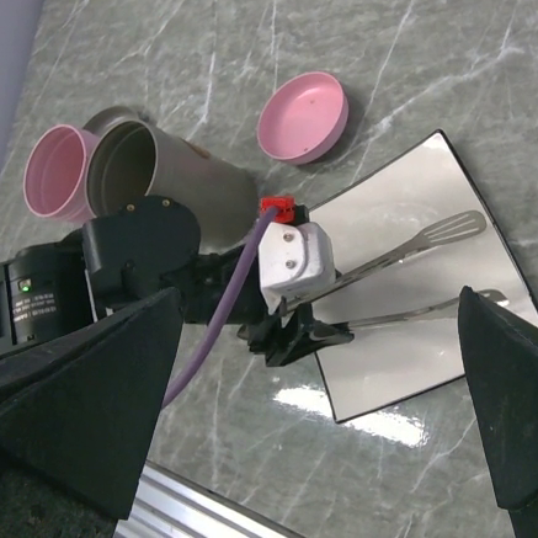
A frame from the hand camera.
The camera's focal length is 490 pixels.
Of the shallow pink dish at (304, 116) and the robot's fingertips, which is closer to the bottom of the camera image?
the robot's fingertips
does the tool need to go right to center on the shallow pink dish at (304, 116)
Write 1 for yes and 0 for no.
0
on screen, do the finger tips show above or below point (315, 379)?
above
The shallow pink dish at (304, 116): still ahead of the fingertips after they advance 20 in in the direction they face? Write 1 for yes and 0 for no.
0
